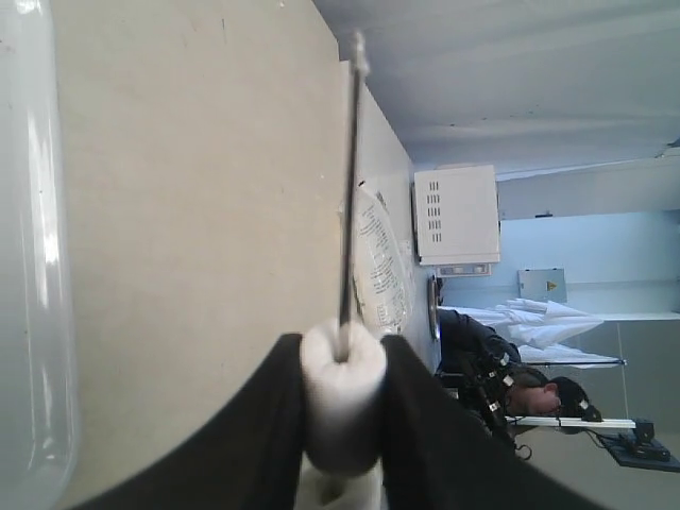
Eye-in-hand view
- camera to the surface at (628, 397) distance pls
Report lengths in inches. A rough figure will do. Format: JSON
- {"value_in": 173}
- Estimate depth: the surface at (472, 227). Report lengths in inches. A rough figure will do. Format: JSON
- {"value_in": 61}
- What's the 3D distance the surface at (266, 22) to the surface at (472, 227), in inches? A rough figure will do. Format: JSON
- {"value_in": 43}
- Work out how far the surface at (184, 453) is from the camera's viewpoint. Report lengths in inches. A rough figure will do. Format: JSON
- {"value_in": 3}
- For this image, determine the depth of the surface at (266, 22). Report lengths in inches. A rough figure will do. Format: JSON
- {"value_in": 23}
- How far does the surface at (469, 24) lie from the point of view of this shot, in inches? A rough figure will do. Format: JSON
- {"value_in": 42}
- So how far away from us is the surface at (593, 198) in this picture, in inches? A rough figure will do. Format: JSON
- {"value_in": 158}
